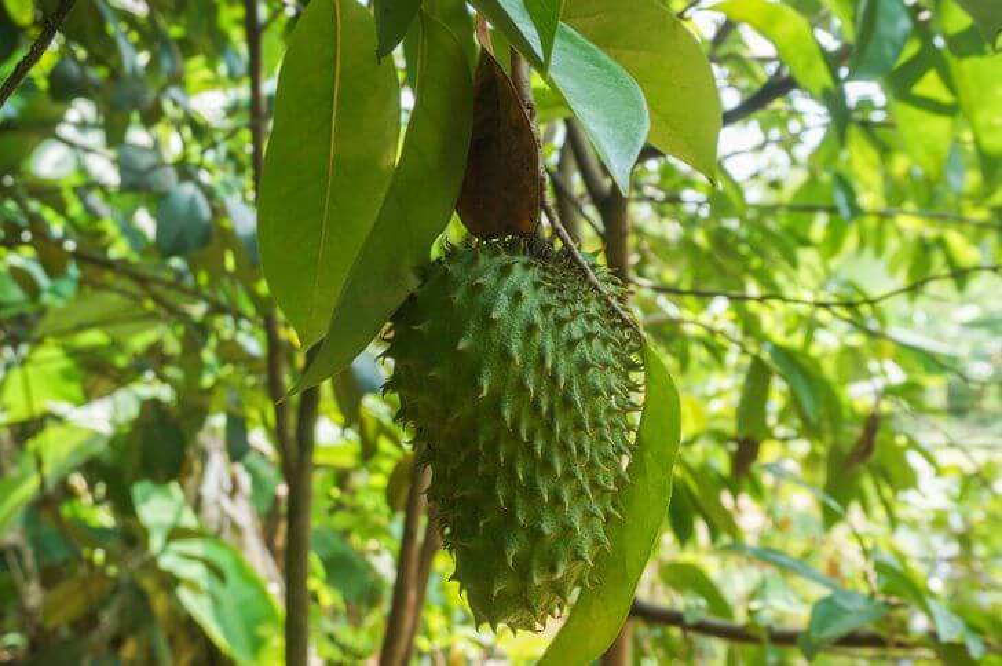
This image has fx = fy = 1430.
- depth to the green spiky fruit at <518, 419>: 60cm
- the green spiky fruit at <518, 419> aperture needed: 10cm
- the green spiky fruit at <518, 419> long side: 16cm
